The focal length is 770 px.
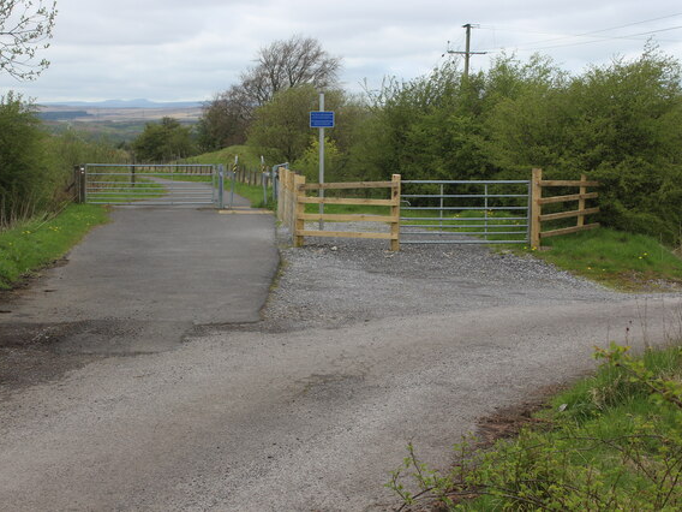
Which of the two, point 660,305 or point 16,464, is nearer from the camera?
point 16,464

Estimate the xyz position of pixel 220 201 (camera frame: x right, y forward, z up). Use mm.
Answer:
(-4168, 26776, 1887)

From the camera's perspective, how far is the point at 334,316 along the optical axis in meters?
10.6

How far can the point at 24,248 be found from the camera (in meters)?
14.8

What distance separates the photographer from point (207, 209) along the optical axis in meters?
26.8

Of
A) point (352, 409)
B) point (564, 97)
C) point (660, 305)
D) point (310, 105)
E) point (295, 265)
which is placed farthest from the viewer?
point (310, 105)

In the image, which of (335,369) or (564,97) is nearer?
(335,369)

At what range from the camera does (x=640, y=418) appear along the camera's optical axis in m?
5.08

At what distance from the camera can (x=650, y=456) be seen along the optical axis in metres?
5.09

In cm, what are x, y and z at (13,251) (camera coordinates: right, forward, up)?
(-592, 1405, 8)

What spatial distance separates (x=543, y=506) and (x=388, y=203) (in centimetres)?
1315

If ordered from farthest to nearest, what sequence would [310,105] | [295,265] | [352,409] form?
[310,105] → [295,265] → [352,409]

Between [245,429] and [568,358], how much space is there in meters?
3.95

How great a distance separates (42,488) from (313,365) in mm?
3514

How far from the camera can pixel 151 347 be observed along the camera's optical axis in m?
8.76

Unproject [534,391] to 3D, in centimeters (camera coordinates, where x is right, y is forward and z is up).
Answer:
(180, 718, -125)

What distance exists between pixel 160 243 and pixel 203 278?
4.88 metres

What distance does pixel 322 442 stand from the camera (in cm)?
581

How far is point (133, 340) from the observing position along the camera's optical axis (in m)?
9.05

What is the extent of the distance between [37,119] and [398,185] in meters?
11.7

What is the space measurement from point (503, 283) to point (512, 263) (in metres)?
2.13

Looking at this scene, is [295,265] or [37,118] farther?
[37,118]

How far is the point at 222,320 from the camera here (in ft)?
33.4
